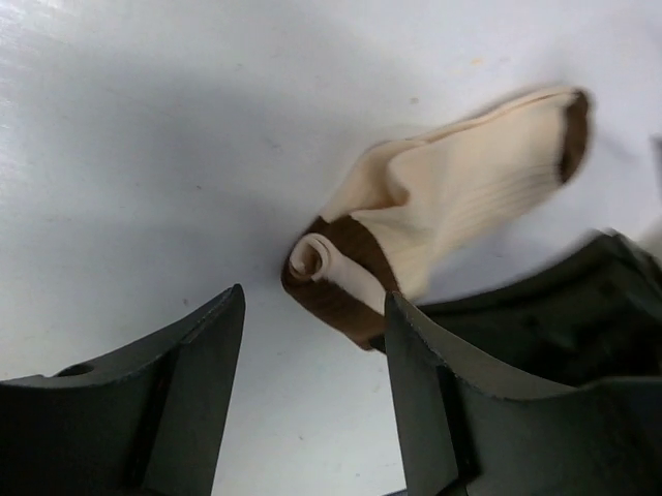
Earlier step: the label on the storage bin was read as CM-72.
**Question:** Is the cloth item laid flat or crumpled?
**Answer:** The cloth item is crumpled, with folds and a curled part.

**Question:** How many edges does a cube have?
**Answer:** A cube has twelve edges.

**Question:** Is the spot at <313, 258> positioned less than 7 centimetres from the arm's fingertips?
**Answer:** yes

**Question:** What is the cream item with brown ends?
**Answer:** It looks like a sock.

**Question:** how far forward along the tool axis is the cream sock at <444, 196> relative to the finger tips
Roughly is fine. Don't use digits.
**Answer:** eight centimetres

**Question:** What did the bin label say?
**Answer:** The bin label said CM-72.

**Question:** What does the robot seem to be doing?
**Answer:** It seems to be reaching down to handle a piece of fabric on a pale surface.

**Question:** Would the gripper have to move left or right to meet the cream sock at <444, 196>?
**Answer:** right

